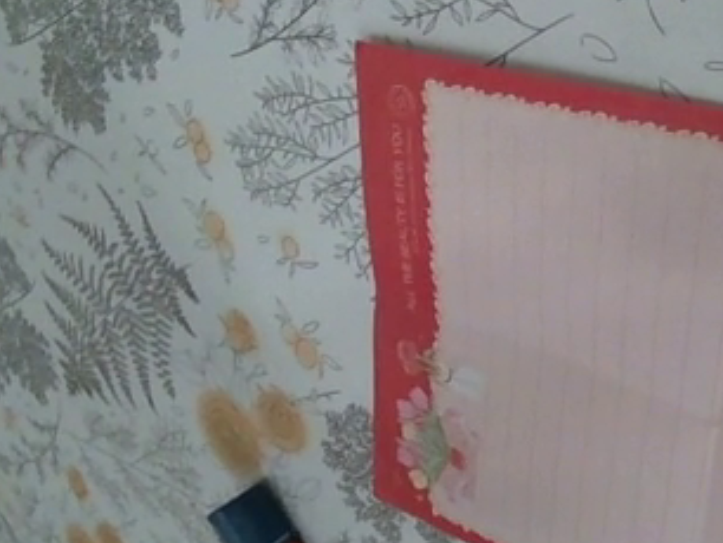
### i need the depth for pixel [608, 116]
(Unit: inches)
8.9

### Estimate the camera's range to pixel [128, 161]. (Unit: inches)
15.6

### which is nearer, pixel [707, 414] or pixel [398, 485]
pixel [707, 414]

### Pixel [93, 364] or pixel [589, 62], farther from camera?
pixel [93, 364]

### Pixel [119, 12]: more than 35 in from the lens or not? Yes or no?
No.

